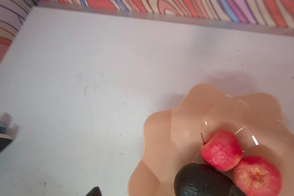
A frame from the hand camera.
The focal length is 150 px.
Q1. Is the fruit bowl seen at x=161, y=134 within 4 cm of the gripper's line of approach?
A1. no

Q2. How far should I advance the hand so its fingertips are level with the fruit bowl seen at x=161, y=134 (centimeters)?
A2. 14.0

